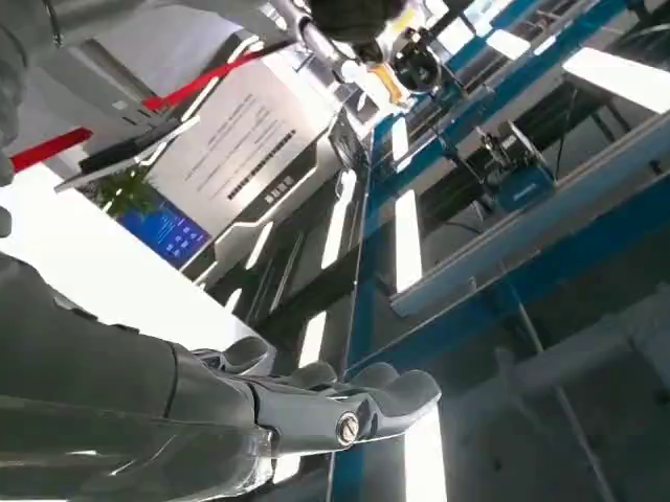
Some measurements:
Find the depth of the point at (416,74).
=> roughly 2.22m
How far is the point at (46,80) away from the point at (416,74)?
=> roughly 1.59m
which one closer to camera, the point at (278,27) or the point at (92,59)?
=> the point at (92,59)
